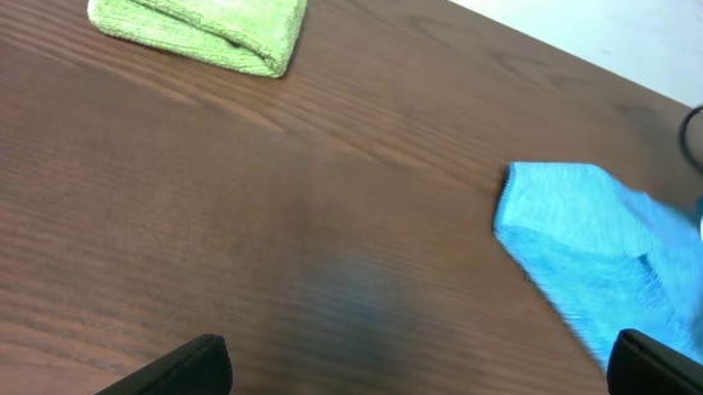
To be in line with the green cloth near x=220, y=18, the fingertips should slide 140 mm left.
The forward distance from the fingertips along the approach axis to the green cloth near x=220, y=18 is 259 mm.
In the gripper frame, the vertical correction needed to align with the green cloth near x=220, y=18 is 62 mm up.
